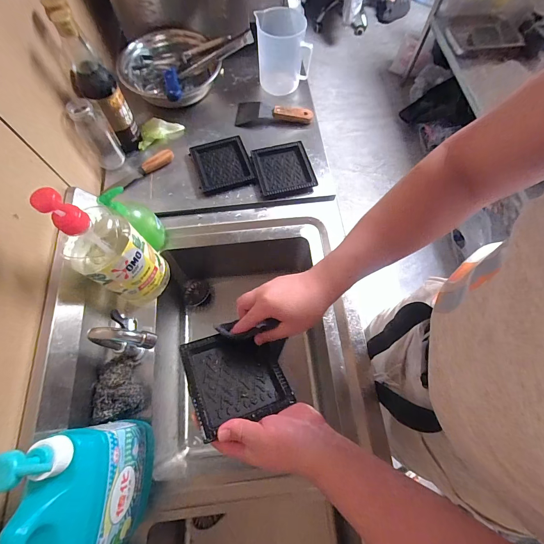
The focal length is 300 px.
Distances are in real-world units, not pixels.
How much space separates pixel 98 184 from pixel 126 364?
0.409 m

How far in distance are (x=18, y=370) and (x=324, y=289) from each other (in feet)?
1.358

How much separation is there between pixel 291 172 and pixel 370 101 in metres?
1.944

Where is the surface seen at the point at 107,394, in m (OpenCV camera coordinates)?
(-0.260, 0.192, 0.465)

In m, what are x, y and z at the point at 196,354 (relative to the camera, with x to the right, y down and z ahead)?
(-0.106, 0.116, 0.414)

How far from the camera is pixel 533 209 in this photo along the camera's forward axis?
0.228m

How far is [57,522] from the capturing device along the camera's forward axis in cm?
29.4

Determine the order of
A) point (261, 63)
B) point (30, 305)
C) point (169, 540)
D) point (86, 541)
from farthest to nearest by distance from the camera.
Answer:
point (261, 63), point (169, 540), point (30, 305), point (86, 541)

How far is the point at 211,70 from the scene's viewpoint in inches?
30.90

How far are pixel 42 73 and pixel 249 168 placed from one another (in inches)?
16.27

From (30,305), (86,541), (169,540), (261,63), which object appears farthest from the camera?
(261,63)

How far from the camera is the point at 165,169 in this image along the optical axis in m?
0.711

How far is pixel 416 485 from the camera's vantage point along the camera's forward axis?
30.1 centimetres

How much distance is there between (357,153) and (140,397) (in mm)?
1955

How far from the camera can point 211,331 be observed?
0.770 metres

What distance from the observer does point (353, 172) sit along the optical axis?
75.16 inches

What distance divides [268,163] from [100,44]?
690 millimetres

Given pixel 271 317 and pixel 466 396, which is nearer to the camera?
pixel 466 396

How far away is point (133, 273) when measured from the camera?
481mm

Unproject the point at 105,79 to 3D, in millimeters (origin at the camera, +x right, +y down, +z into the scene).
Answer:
(-321, -371, 569)

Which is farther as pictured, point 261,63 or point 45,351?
point 261,63

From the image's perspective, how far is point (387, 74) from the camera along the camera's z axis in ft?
7.513

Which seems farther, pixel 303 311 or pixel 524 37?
pixel 524 37
